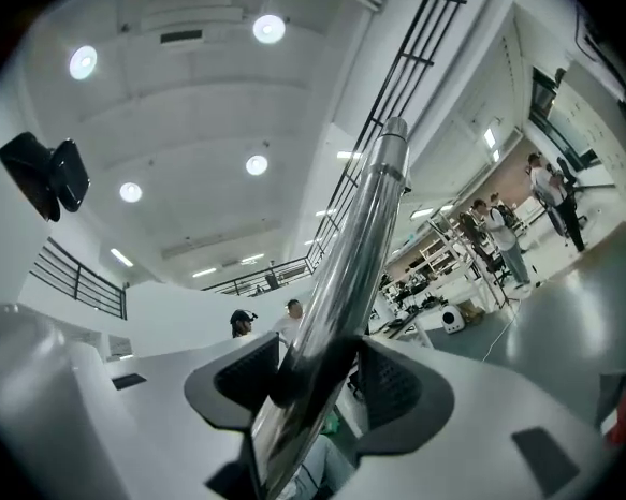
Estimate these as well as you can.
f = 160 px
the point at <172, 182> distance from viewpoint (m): 3.5
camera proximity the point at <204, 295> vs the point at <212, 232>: point at <204, 295>
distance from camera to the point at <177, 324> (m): 2.9
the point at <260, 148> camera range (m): 4.0
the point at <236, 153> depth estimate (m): 3.9
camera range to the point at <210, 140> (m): 3.3
